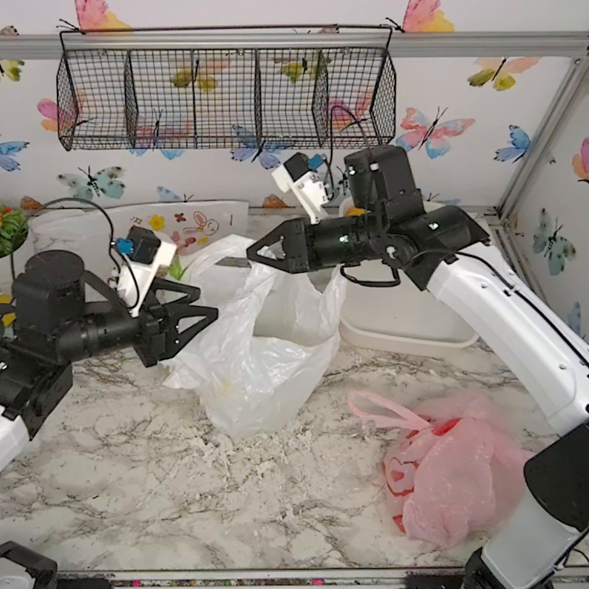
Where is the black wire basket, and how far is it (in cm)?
(134, 87), 99.8 cm
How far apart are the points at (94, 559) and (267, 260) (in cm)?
49.7
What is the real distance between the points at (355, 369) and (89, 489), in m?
0.490
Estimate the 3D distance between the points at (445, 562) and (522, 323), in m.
0.481
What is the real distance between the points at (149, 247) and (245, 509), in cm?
47.6
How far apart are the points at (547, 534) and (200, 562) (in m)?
0.454
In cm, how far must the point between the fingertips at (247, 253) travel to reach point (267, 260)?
3.8
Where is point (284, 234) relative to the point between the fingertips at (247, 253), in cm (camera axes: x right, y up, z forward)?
4.4, 2.2, -4.8
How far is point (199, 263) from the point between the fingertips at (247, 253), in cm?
7.1
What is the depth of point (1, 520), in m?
0.833
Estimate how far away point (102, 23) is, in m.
0.948
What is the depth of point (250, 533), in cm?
81.7
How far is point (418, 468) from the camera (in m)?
0.770
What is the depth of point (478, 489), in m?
0.712
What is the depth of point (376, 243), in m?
0.594
